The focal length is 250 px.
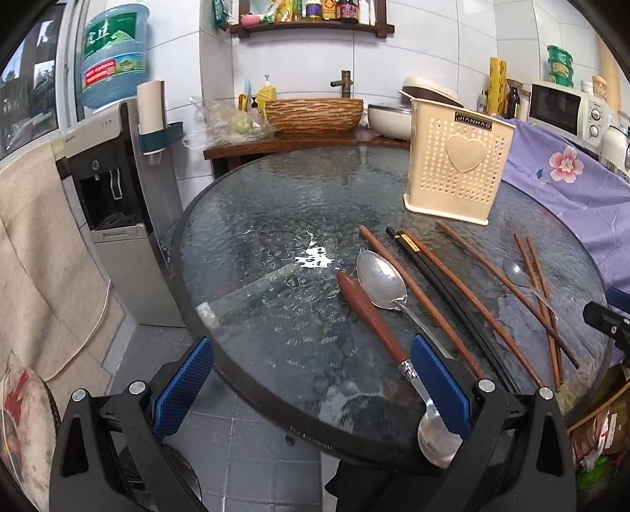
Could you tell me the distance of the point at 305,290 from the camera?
20.6 cm

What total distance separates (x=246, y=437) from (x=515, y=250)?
0.867 m

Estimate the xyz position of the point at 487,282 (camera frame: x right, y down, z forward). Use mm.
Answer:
(177, 25, 205)

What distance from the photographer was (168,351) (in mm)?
857

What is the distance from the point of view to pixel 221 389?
75.9 centimetres

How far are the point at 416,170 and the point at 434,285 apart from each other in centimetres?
16.7

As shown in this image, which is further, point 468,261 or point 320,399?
point 468,261

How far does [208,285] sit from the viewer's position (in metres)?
0.210

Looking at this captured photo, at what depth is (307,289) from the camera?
207 mm

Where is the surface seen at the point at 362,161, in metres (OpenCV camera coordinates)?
(0.110, -0.220, 0.534)

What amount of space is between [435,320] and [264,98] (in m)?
1.162

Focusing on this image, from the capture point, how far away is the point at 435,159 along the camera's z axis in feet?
0.881

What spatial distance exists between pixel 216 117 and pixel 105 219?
22.25 inches

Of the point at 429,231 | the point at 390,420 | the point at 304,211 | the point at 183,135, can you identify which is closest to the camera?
the point at 390,420

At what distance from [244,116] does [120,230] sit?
61.3 cm

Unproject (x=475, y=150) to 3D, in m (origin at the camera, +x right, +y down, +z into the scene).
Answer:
(0.204, -0.137, 0.242)

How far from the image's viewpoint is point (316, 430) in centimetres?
11.0

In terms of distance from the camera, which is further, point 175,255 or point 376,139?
point 376,139

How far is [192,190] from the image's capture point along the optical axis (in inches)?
35.22

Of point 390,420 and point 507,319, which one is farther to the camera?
point 507,319

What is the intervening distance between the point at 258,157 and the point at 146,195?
414 millimetres

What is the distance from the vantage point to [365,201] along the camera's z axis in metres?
0.351

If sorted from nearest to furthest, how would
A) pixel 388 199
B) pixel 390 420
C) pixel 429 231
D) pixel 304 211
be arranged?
pixel 390 420 < pixel 429 231 < pixel 304 211 < pixel 388 199
